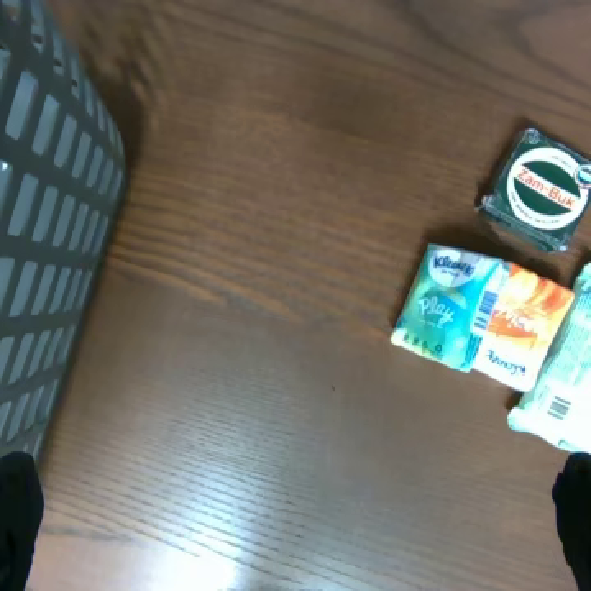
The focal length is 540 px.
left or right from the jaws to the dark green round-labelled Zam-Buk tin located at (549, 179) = right
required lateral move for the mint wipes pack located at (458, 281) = right
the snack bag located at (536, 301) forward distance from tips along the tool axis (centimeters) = 24.3
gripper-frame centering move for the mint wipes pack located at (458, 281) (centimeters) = right by 10.6, down by 7.0
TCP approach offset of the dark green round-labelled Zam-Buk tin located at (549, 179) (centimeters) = 28.7
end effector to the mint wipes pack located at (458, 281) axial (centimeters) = 24.1
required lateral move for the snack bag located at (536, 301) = right
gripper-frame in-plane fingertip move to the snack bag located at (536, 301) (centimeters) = right by 16.0, down by 8.5
